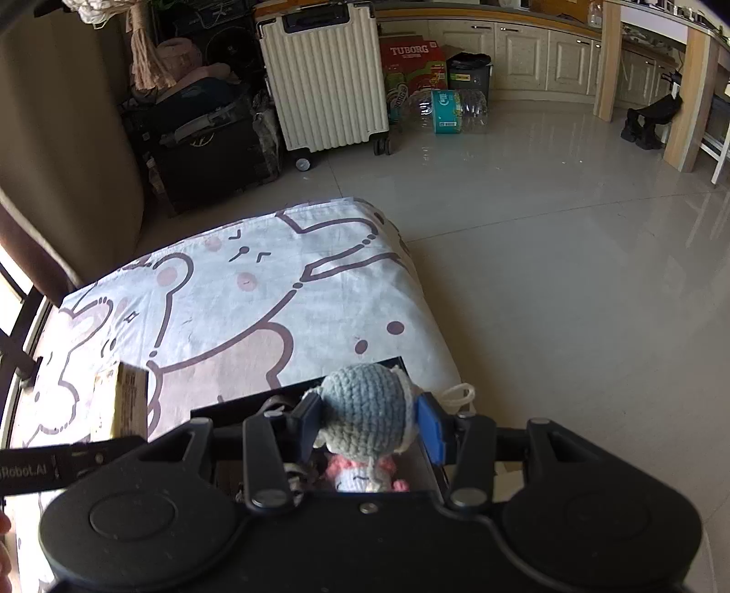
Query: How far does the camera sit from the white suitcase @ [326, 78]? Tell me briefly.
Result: 83.8 cm, roughly.
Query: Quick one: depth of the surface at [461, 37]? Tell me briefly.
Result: The surface at [461, 37] sits about 114.5 cm away.
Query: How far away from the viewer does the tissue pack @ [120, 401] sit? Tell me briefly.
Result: I'd estimate 15.4 cm.
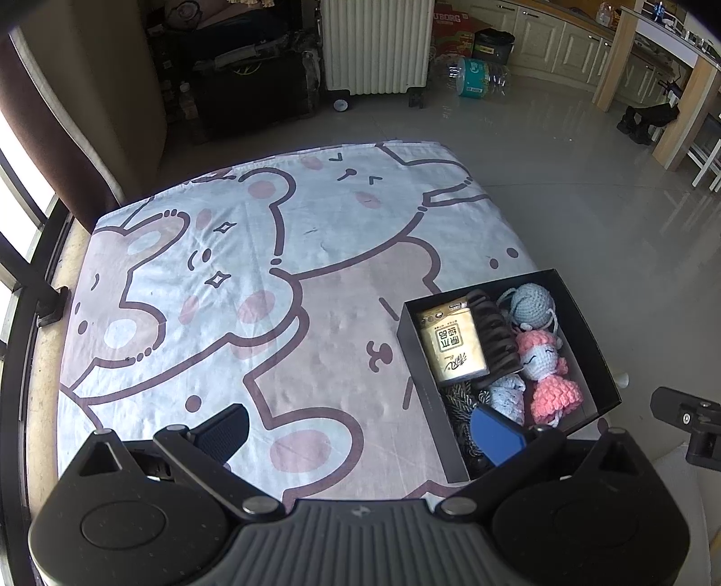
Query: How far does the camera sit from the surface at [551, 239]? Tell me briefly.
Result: 70.1 cm, roughly.
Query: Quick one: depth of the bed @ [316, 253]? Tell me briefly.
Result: The bed @ [316, 253] sits about 43.9 cm away.
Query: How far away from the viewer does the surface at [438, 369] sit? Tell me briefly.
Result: I'd estimate 30.2 cm.
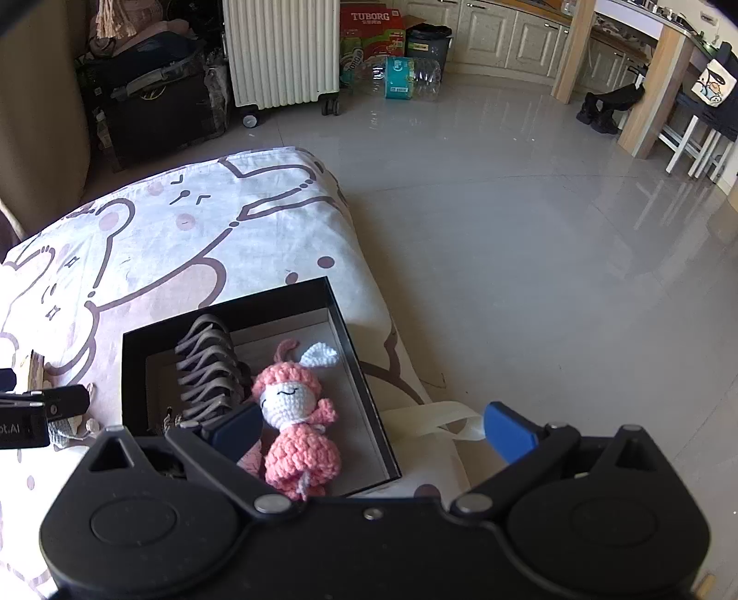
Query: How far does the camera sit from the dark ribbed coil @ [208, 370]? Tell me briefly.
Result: 24.9 cm, roughly.
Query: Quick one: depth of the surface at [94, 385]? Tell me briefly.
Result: The surface at [94, 385] sits about 28.4 cm away.
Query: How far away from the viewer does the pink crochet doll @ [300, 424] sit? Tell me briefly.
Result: I'd estimate 24.9 cm.
